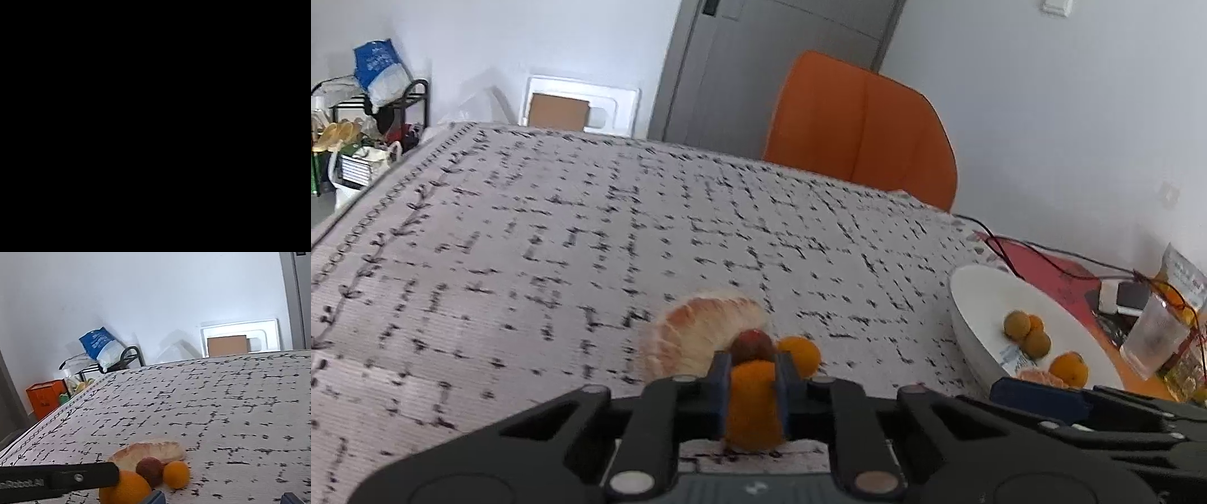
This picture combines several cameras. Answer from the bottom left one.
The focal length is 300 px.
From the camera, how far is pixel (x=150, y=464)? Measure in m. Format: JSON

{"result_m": 0.26}

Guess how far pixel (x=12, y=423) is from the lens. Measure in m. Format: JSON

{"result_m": 2.73}

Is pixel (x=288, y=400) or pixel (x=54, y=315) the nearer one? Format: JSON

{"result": "pixel (x=288, y=400)"}

